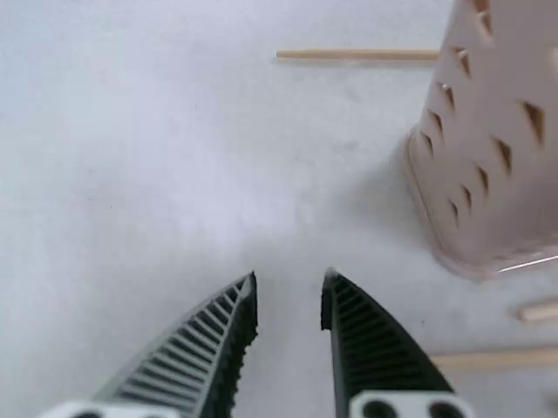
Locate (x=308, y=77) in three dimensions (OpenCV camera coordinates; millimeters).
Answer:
(19, -64, 201)

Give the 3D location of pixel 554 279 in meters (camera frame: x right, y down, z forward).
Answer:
(0.118, 0.031, 0.164)

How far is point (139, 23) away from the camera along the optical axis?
0.224 metres

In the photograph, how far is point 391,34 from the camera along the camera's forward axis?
202 millimetres

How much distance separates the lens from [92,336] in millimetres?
183

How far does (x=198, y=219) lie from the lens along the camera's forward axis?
19.0 cm

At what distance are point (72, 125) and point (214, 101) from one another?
78 millimetres

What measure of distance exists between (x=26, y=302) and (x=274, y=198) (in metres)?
0.128

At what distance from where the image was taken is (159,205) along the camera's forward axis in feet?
0.633

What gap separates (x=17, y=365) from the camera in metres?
0.183

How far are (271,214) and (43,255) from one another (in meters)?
0.114

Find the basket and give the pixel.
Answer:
[497, 147]

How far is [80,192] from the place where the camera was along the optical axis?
0.200 meters

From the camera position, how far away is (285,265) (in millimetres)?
181

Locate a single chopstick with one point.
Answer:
(357,54)
